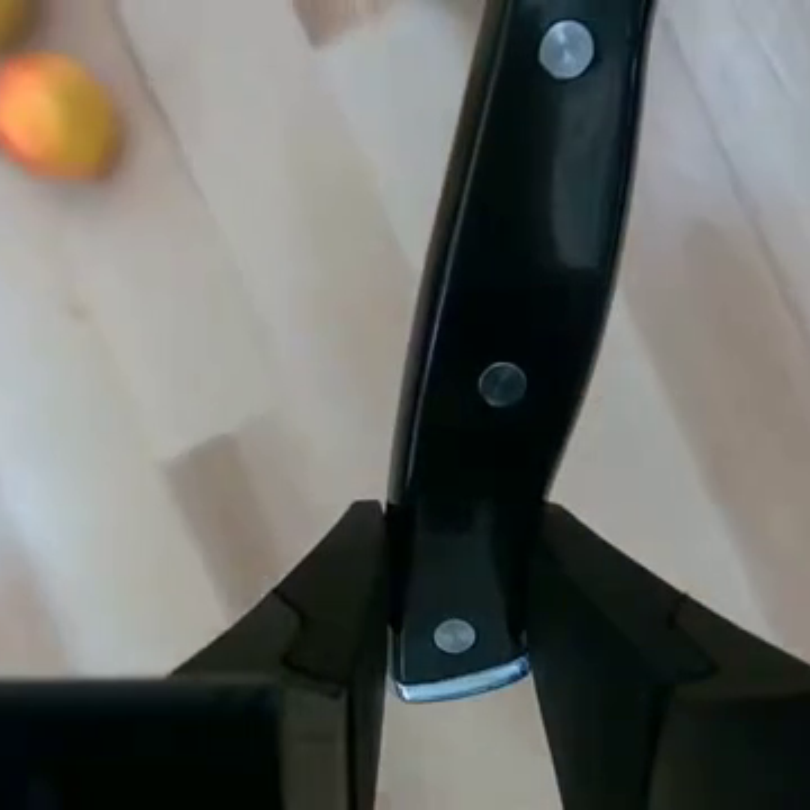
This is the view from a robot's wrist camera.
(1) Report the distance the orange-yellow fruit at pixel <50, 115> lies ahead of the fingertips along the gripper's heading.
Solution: 9.4 cm
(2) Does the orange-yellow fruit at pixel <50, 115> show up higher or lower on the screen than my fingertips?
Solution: Higher
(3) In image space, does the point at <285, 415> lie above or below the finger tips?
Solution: Above
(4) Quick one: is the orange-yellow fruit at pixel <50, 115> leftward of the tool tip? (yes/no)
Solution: Yes
